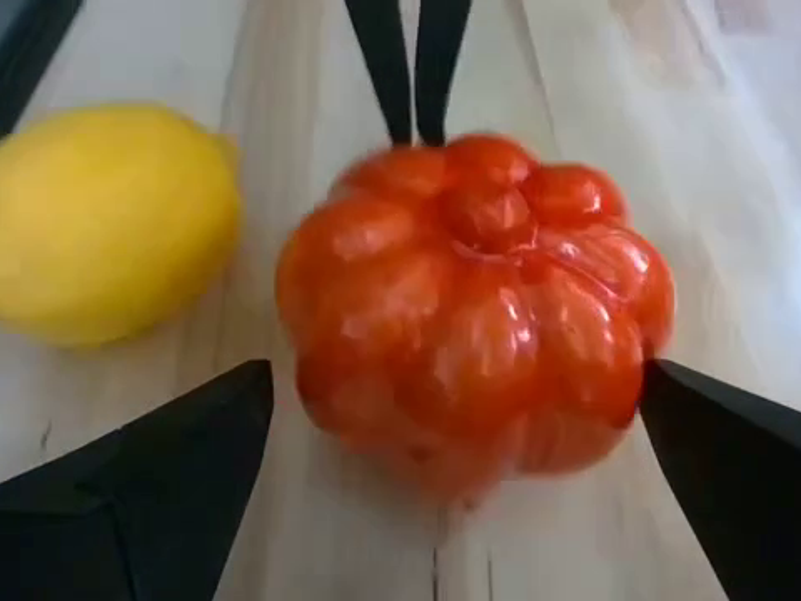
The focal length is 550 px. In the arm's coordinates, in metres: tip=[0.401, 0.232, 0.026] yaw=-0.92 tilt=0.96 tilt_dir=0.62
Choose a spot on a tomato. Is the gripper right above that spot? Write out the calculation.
Tomato: at (471, 301)
Spot straight below the gripper: (472, 391)
Error right in the image: about -0.004 m
Error up in the image: about 0.004 m
Image right, in the arm's axes = (cos(yaw), sin(yaw)) = (cos(-0.92), sin(-0.92)) = (0.606, -0.796)
Image up, in the arm's axes = (-sin(yaw), cos(yaw)) = (0.796, 0.606)
Move = error right * image right + error up * image up = -0.004 * (0.606, -0.796) + 0.004 * (0.796, 0.606) = (0.001, 0.006) m
New position = tip + move = (0.401, 0.232) + (0.001, 0.006) = (0.402, 0.238) m
Distance to move = sqrt(0.001^2 + 0.006^2) = 0.006 m
Lined up (within 0.02 m)? 0.006 < 0.02, so yes
